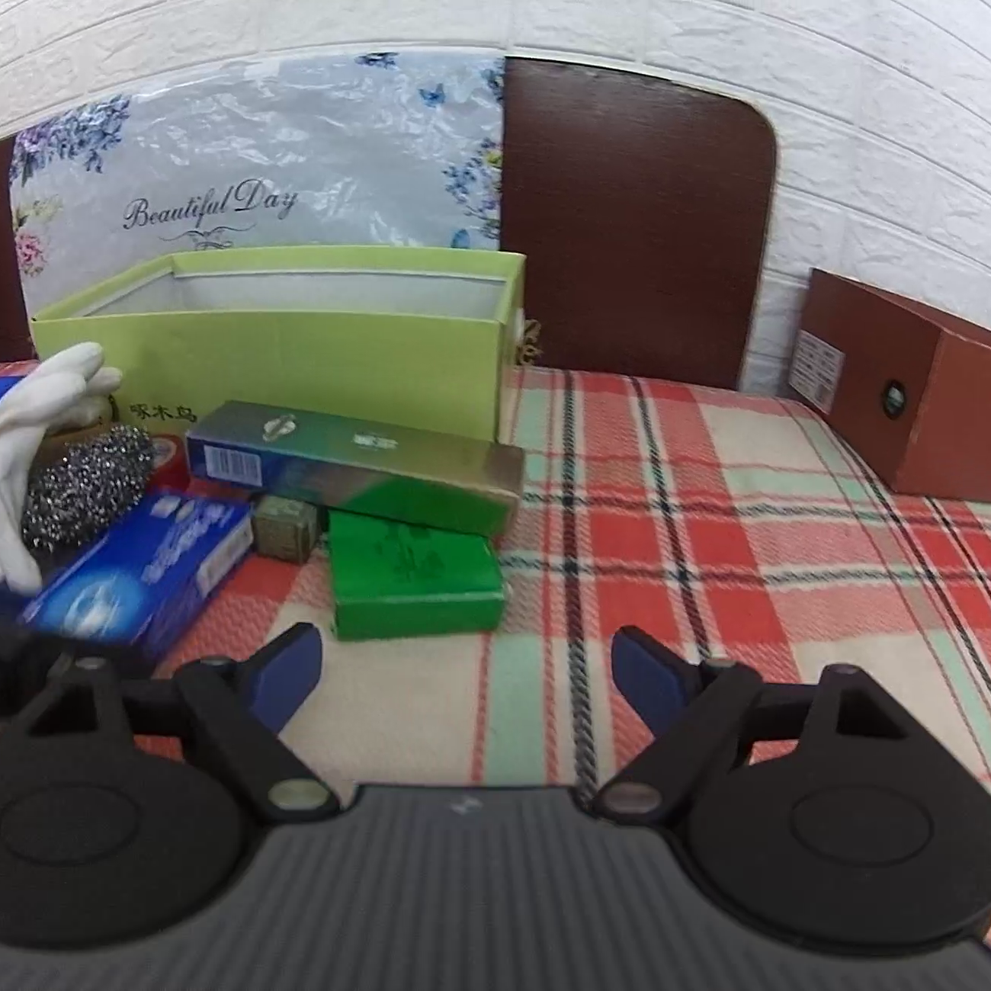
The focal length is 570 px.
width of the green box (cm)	6.2
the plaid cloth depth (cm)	25.7
